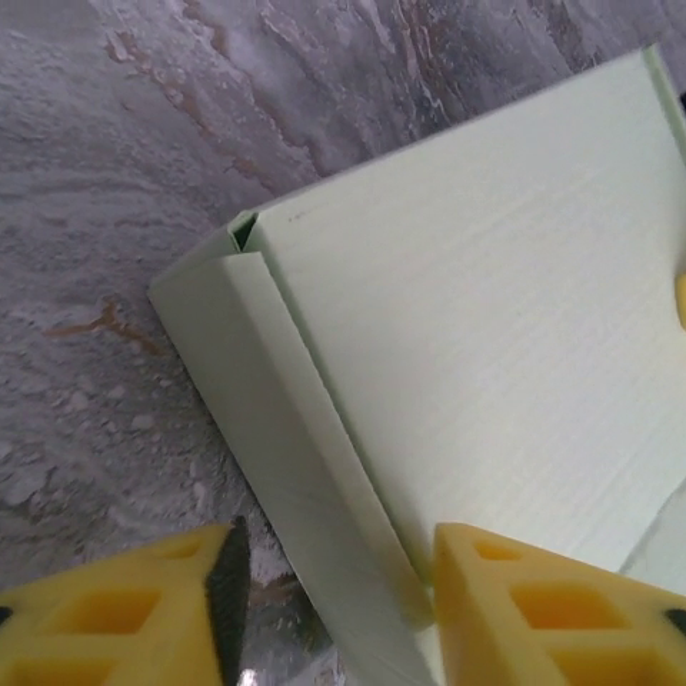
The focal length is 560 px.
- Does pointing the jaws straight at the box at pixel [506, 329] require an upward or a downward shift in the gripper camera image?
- Up
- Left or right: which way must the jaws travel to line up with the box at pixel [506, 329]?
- Right
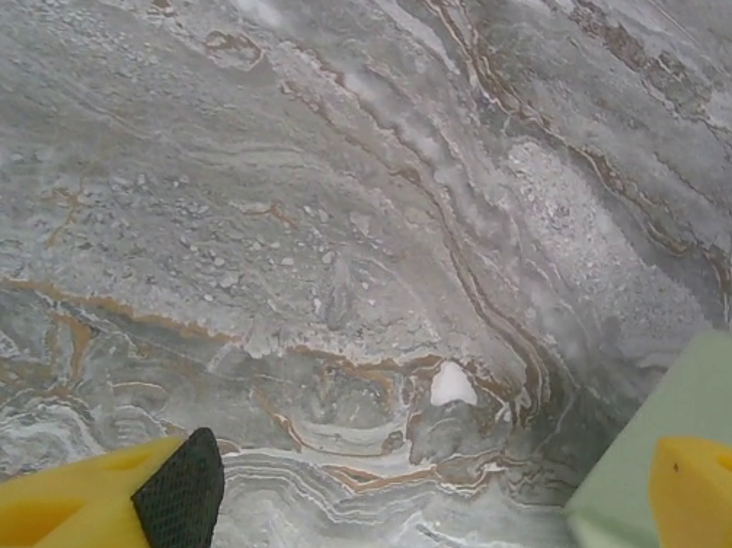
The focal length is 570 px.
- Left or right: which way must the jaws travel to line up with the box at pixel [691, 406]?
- Right
